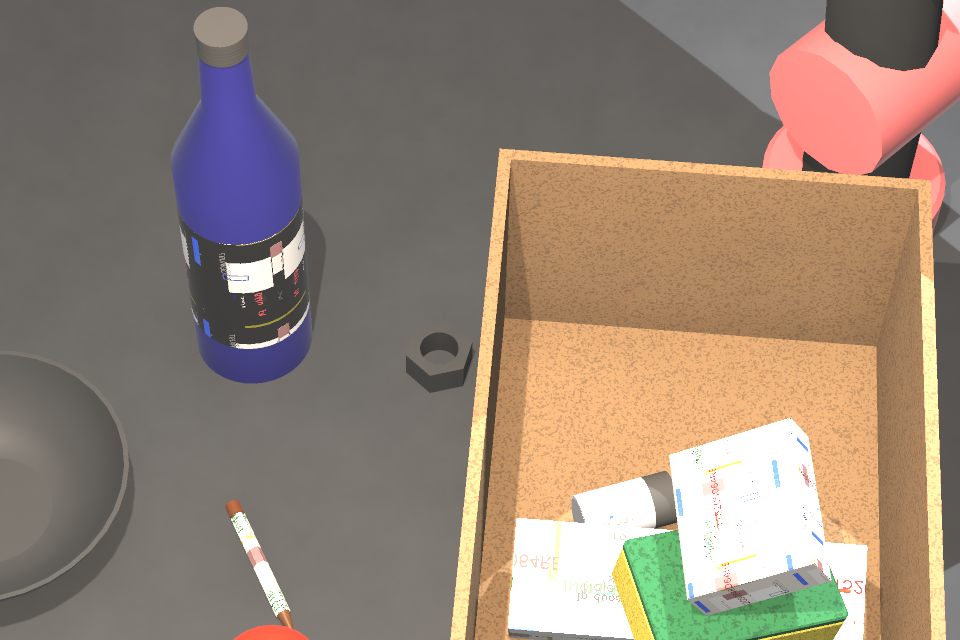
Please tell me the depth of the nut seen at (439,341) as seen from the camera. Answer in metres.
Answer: 1.56 m
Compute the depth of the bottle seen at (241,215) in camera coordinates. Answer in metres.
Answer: 1.40 m
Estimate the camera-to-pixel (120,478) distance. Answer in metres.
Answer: 1.45 m
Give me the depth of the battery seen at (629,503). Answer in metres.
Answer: 1.46 m
